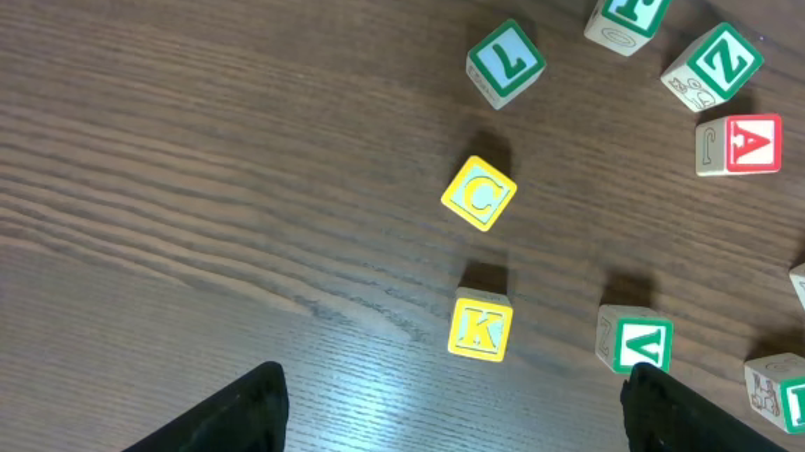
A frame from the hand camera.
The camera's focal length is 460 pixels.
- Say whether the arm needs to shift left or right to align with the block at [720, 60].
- right
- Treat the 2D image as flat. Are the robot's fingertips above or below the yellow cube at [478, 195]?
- below
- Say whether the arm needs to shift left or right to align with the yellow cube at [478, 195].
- right
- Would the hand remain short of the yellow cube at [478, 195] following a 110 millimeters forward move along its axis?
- yes
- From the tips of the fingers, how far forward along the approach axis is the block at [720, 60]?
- 17.4 centimeters
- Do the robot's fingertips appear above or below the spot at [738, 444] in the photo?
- above
